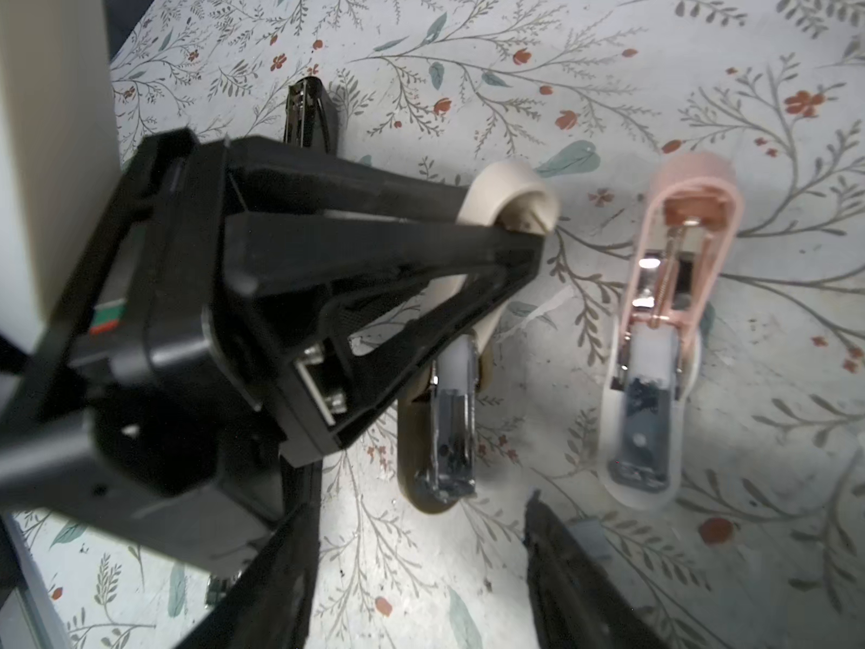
(1) From the camera's view, which side of the black stapler seen at <310, 118> should I push, left or right, to slide it toward the staples?
[1] right
[2] left
Solution: [2] left
(2) Suppose a toss meant for the staples hit the black stapler seen at <310, 118> instead. Did it go wide to the right or left of the target, as seen by the camera?
[1] right
[2] left
Solution: [2] left
(3) If the pink stapler seen at <664, 314> is ranked as more distant from the camera than the black stapler seen at <310, 118>, is that ranking wrong or correct?
[1] correct
[2] wrong
Solution: [2] wrong
(4) If each object's y is its pixel distance from the top edge of the image, which is nearer zero, the staples or the pink stapler seen at <664, 314>?
[1] the staples
[2] the pink stapler
Solution: [2] the pink stapler
(5) If the photo were read like a map with north at the top, which of the staples or the black stapler seen at <310, 118> would be further north?
[1] the staples
[2] the black stapler
Solution: [2] the black stapler
